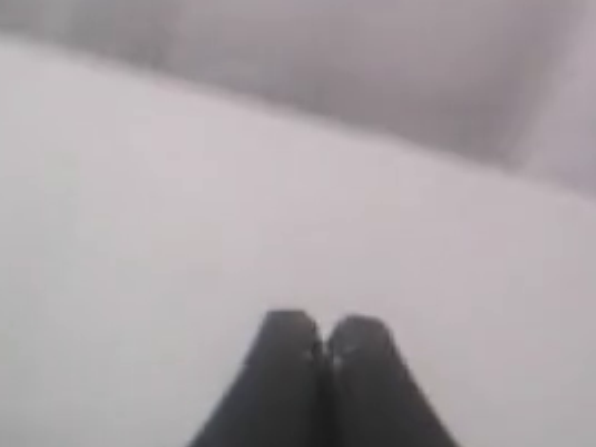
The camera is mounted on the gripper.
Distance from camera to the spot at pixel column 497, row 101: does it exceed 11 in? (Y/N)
Y
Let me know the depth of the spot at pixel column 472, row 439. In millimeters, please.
459 mm.
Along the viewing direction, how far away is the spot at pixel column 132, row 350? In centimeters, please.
That's 43.8 cm.
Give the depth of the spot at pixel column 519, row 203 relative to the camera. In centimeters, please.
59.5 cm, roughly.
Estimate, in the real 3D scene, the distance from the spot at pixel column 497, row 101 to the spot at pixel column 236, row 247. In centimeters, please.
About 25.9 cm.
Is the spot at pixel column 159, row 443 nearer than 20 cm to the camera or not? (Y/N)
N
